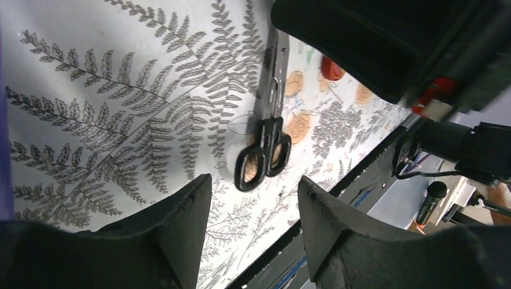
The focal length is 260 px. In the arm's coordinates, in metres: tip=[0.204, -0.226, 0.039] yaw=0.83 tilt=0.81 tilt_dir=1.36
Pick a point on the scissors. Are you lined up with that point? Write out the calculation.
Scissors: at (270, 150)
Where the gripper would land if lowered straight down: (223, 160)
Offset right in the image ≈ 0.035 m
Offset up in the image ≈ -0.002 m
Image right, in the arm's axes = (cos(yaw), sin(yaw)) = (cos(0.83), sin(0.83)) = (0.675, 0.738)
Image up, in the arm's axes = (-sin(yaw), cos(yaw)) = (-0.738, 0.675)
Move = offset right × image right + offset up × image up = 0.035 × (0.675, 0.738) + (-0.002) × (-0.738, 0.675) = (0.025, 0.024) m
Goal = tip + move = (0.204, -0.226) + (0.025, 0.024) = (0.229, -0.202) m
Distance to move = √(0.025² + 0.024²) = 0.035 m
Lined up (within 0.02 m)? 0.035 ≥ 0.02, so no
